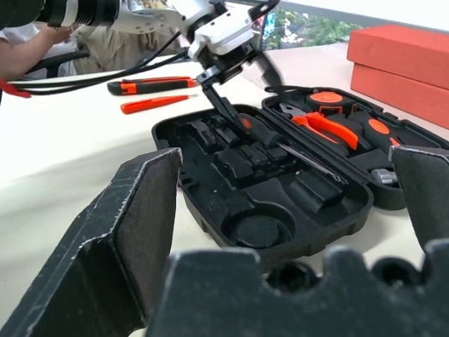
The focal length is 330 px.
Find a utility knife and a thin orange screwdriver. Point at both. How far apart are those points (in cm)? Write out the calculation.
Utility knife: at (152, 84), depth ≈ 54.6 cm
Thin orange screwdriver: at (157, 101), depth ≈ 51.2 cm
Offset across the image ≈ 3.8 cm
Depth offset = 54.6 − 51.2 = 3.4 cm
Straight-line distance = √(offset across the image² + depth offset²) = √(3.8² + 3.4²) = 5.1 cm
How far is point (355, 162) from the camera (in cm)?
35.1
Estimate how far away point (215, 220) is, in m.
0.270
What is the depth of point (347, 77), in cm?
68.1
